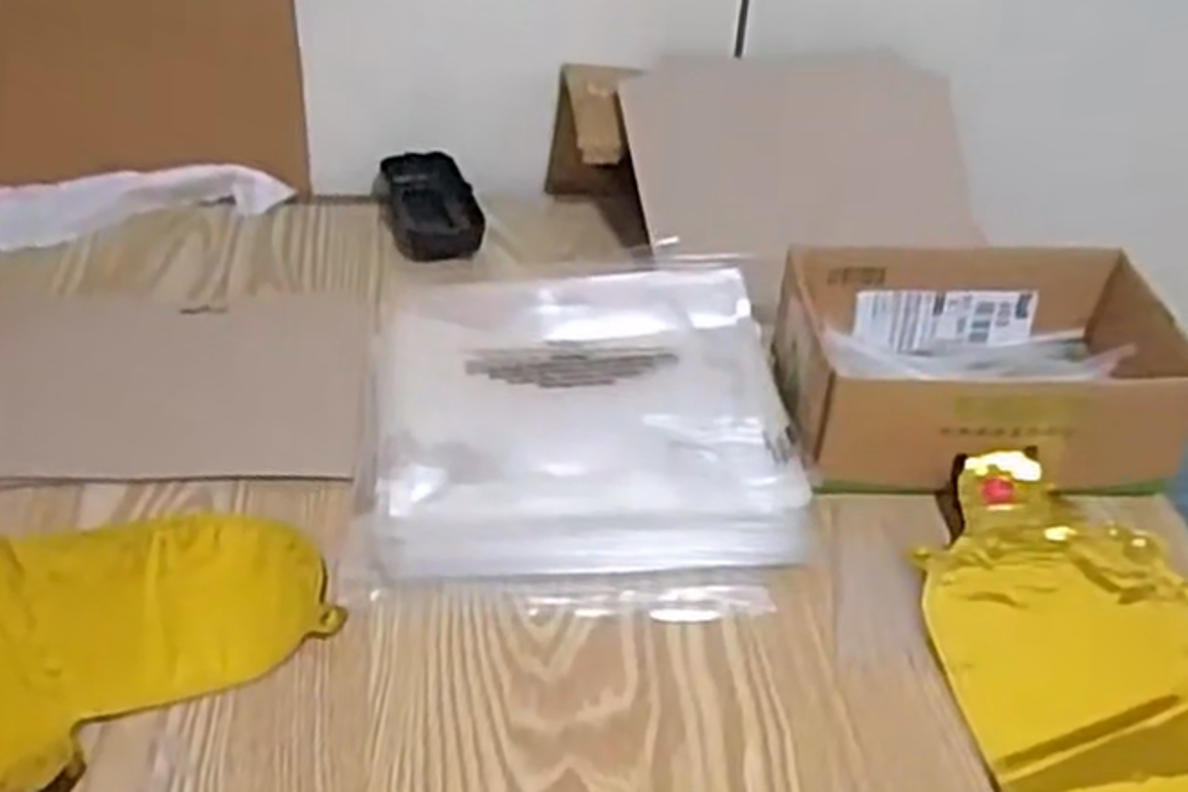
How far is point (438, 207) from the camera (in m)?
0.787
